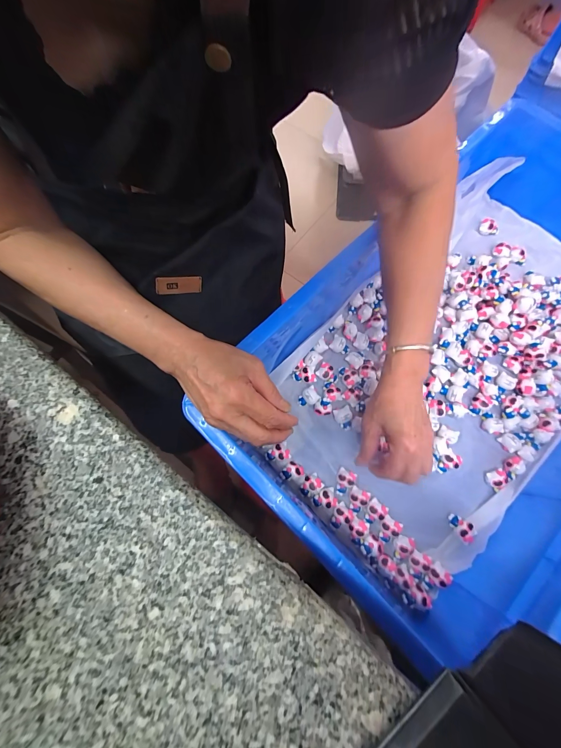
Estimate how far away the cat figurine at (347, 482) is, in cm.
40.0
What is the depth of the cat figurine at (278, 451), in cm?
41.2
